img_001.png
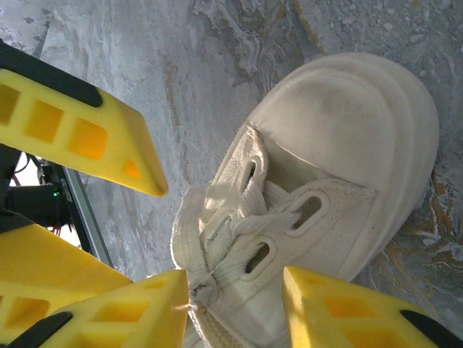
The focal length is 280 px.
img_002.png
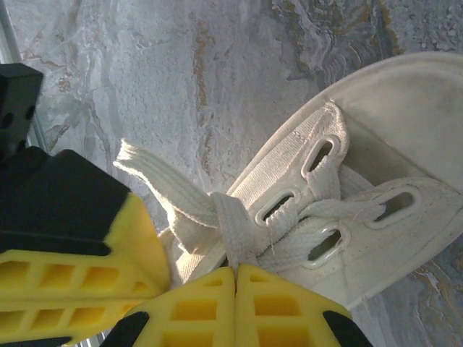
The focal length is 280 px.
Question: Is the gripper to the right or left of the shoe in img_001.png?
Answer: left

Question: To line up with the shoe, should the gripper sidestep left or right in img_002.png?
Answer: right

